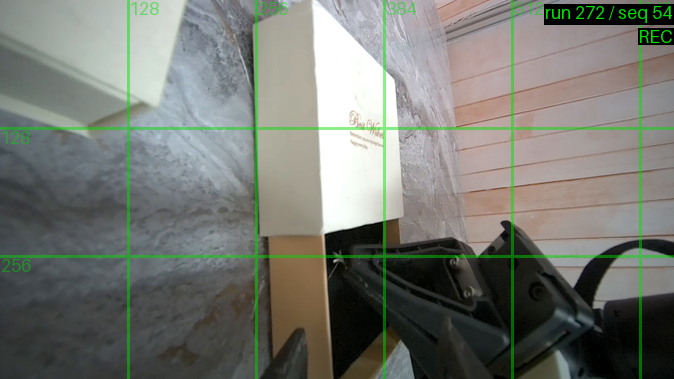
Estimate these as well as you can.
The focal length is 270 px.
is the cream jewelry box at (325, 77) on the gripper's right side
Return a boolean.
false
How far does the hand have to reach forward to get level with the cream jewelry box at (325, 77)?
6.1 centimetres
